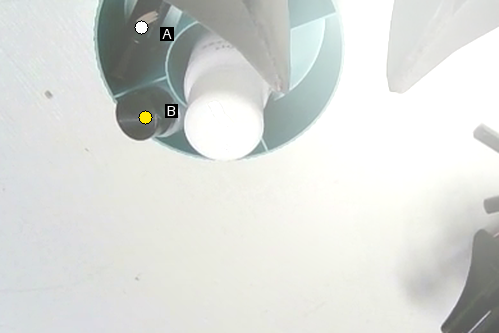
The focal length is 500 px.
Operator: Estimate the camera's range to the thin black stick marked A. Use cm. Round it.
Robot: 31
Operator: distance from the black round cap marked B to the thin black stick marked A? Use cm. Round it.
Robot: 6
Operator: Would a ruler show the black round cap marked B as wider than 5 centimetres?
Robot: No
